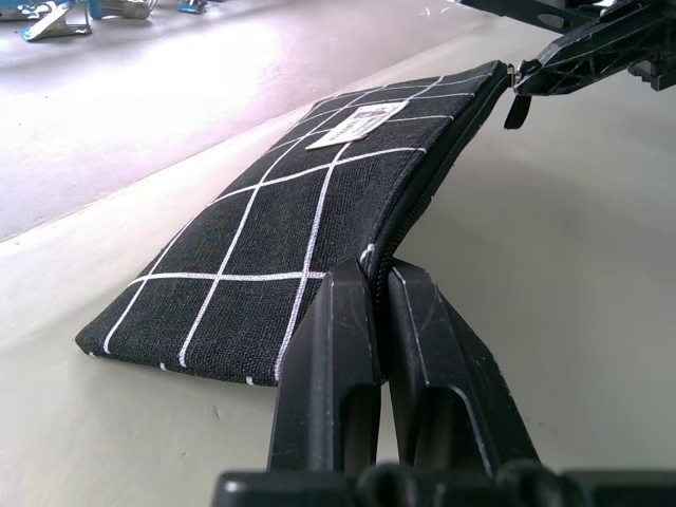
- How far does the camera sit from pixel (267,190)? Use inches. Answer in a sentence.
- That's 6.3 inches.
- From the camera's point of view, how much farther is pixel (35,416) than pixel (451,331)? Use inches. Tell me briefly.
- Around 2.5 inches, I think.
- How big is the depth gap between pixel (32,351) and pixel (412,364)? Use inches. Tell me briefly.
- Roughly 3.2 inches farther from the camera.
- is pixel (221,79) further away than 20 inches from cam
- no
